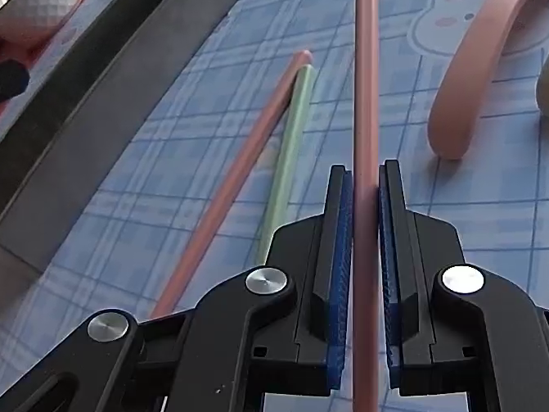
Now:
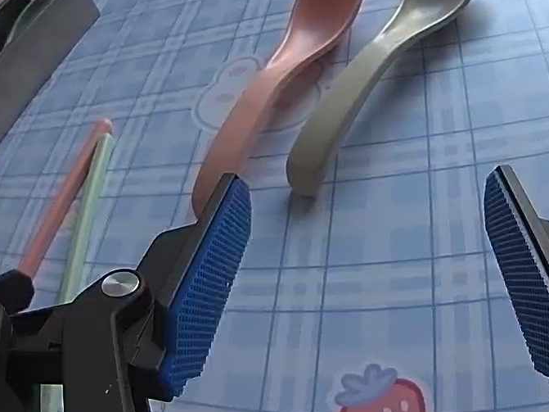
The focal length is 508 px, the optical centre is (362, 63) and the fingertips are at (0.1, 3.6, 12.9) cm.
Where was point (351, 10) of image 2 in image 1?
out of view
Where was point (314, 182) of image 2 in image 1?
out of view
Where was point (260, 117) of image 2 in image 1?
[502, 37]
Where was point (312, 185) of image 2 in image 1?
out of view
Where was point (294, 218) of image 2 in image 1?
[548, 144]
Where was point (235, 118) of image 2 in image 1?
[474, 38]
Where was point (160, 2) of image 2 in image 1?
out of view
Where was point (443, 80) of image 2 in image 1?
out of view
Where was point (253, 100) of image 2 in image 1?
[493, 19]
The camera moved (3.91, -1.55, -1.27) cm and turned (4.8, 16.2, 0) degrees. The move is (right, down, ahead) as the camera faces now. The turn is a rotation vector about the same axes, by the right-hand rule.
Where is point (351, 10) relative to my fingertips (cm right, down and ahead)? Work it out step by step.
In image 1: out of view, so can't triangulate
Estimated depth ≈ 23.6 cm
Right of the camera = (x − centre x) × depth / focal length = (351 − 362) × 23.6 / 508 = -0.5 cm
Down from the camera = (y − centre y) × depth / focal length = (10 − 63) × 23.6 / 508 = -2.5 cm
From the fingertips = (right, down, depth) − fingertips = (-0.5, -2.5, 23.6) − (0.1, 3.6, 12.9) = (-0.6, -6.1, 10.7) cm
Is that point where the fingertips would close? no
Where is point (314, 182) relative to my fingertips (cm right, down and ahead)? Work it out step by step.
In image 1: out of view, so can't triangulate
Estimated depth ≈ 17.4 cm
Right of the camera = (x − centre x) × depth / focal length = (314 − 362) × 17.4 / 508 = -1.6 cm
Down from the camera = (y − centre y) × depth / focal length = (182 − 63) × 17.4 / 508 = 4.1 cm
From the fingertips = (right, down, depth) − fingertips = (-1.6, 4.1, 17.4) − (0.1, 3.6, 12.9) = (-1.7, 0.5, 4.5) cm
Is that point where the fingertips would close? no
